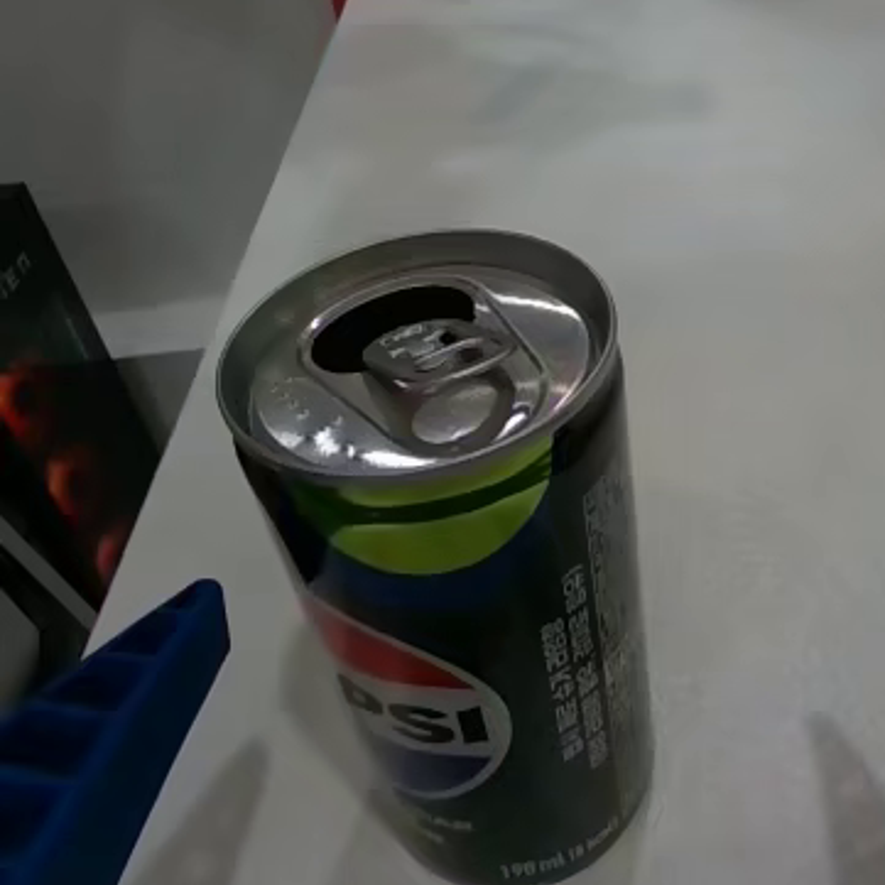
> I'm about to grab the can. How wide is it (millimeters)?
45 mm
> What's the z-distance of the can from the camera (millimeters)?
106 mm
